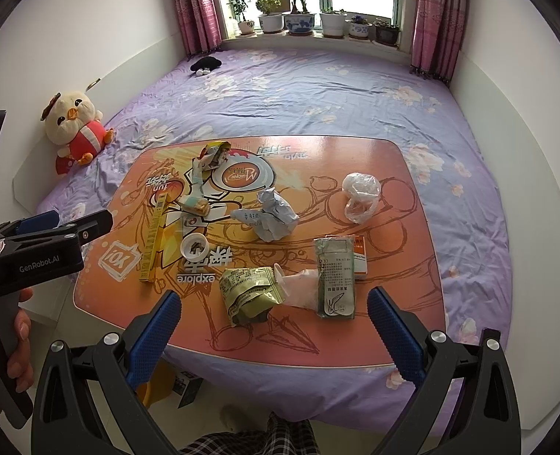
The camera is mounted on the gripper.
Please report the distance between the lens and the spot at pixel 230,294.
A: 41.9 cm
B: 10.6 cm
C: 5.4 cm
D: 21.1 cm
D: 21.1 cm
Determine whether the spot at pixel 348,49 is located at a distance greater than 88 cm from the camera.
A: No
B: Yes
B: Yes
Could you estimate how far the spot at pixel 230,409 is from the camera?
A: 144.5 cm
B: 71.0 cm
B: 71.0 cm
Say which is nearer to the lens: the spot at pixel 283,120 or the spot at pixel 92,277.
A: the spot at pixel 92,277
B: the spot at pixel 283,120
A: the spot at pixel 92,277
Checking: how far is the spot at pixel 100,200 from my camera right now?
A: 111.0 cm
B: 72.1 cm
B: 72.1 cm
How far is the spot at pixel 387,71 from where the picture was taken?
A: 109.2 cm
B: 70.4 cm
A: 109.2 cm
